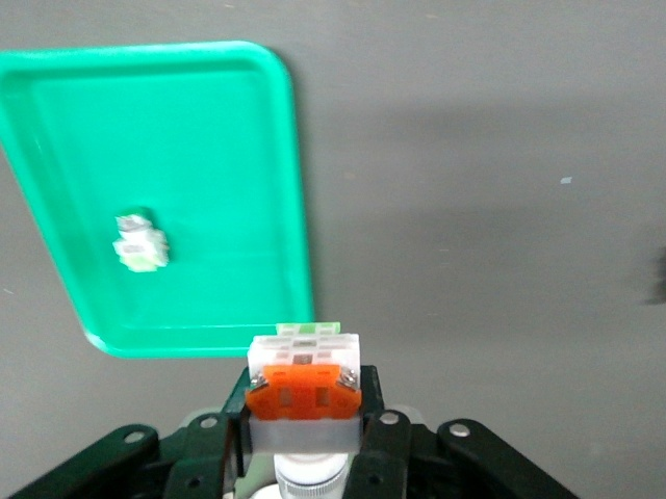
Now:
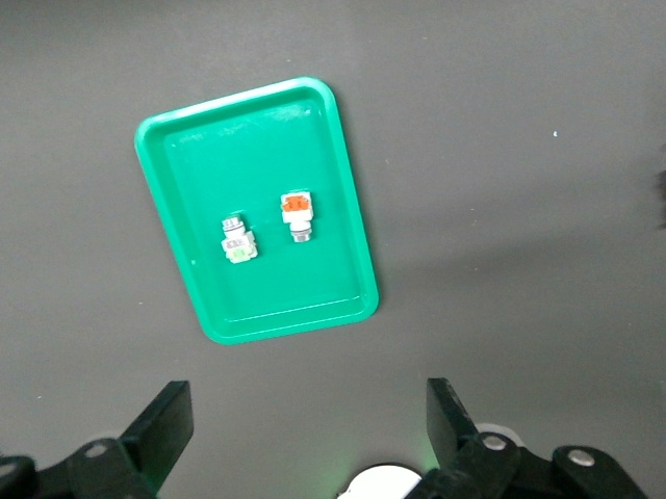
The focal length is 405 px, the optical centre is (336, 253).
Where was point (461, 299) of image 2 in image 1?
[409, 341]
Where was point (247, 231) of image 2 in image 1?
[154, 231]
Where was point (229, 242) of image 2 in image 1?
[126, 246]
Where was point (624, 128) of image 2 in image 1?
[645, 186]
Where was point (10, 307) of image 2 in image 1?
out of view
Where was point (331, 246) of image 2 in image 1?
[263, 264]
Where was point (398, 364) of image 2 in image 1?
hidden
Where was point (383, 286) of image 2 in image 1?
[321, 316]
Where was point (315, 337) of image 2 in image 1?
[234, 357]
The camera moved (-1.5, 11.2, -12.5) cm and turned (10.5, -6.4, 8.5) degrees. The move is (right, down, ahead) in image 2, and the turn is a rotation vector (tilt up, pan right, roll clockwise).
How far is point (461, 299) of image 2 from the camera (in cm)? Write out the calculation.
In image 1: (409, 341)
Lens distortion: small
Without the rotation = (409, 341) rotated by (-10.5, 6.4, -8.5) degrees = (482, 410)
Disparity in y = 410 - 299 = 111 px
Pixels from centre = 410 - 253 = 157 px
Depth = (focal length * move down - pixels from centre * move ahead) / disparity = (405 * 11.2 - 157 * (-12.5)) / 111 = (4536 - (-1962.5)) / 111 = 6498.5 / 111 = 58.5 cm
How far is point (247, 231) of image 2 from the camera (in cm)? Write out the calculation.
In image 1: (154, 231)
Lens distortion: small
Without the rotation = (154, 231) rotated by (-10.5, 6.4, -8.5) degrees = (208, 328)
Disparity in y = 328 - 231 = 97 px
Pixels from centre = 328 - 253 = 75 px
Depth = (focal length * move down - pixels from centre * move ahead) / disparity = (405 * 11.2 - 75 * (-12.5)) / 97 = (4536 - (-937.5)) / 97 = 5473.5 / 97 = 56.4 cm
